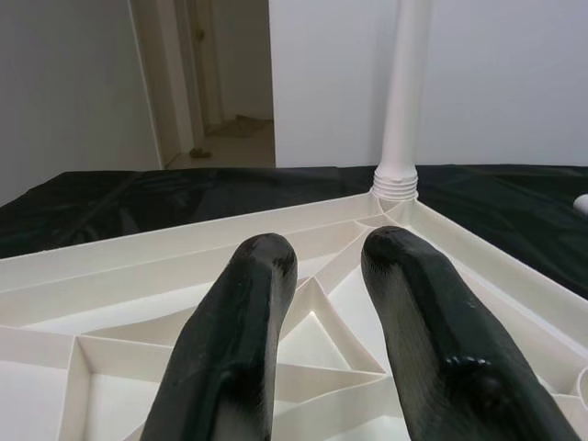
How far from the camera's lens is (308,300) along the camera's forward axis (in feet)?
0.96

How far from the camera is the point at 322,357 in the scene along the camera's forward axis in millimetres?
254

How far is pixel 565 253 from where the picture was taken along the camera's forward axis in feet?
1.22

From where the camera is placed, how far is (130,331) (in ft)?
0.85

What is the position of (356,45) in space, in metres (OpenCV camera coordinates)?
(0.080, -0.251, 0.531)

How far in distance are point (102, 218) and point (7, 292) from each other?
0.20 meters

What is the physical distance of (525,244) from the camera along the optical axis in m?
0.39

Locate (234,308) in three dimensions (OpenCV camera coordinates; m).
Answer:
(-0.011, 0.015, 0.065)

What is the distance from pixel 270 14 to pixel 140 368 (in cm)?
48.5

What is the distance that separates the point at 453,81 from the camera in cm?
54.0

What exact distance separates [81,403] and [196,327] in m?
0.21

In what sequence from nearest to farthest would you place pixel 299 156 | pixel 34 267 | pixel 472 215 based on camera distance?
pixel 34 267
pixel 472 215
pixel 299 156

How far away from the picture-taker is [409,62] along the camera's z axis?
36.2 cm

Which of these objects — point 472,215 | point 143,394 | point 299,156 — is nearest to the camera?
point 143,394

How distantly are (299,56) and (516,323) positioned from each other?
17.50 inches

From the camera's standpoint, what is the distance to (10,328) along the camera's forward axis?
24.7cm

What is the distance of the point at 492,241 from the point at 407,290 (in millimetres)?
368

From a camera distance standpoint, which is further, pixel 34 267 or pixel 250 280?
pixel 34 267

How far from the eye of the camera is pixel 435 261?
2.95 inches

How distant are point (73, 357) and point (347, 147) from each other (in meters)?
0.47

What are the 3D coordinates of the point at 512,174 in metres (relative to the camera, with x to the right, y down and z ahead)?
(0.319, -0.072, 0.563)

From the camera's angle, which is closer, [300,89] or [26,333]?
[26,333]

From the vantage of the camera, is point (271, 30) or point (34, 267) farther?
point (271, 30)
